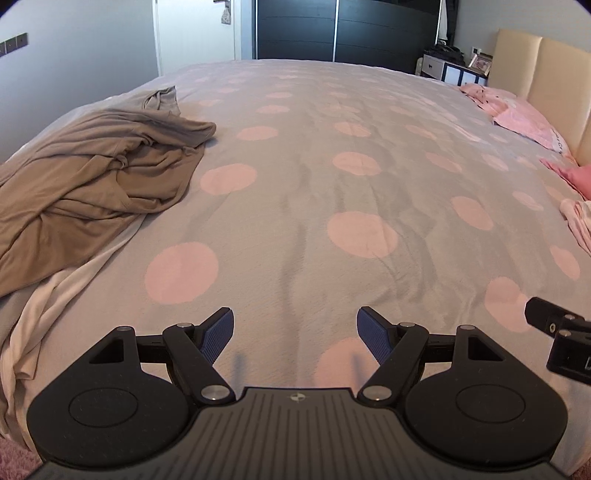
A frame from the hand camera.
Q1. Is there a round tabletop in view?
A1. no

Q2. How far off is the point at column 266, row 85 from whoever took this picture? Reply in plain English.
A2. Roughly 0.749 m from the viewpoint.

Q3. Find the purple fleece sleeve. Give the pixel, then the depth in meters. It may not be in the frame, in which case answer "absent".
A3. absent

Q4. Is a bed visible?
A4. yes

